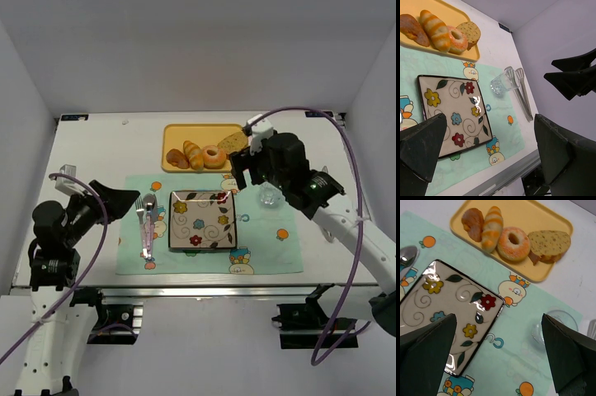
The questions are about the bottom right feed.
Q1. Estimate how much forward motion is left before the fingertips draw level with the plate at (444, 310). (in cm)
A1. 14.3 cm ahead.

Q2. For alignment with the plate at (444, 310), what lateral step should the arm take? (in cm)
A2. I'd say 14.3 cm to the left.

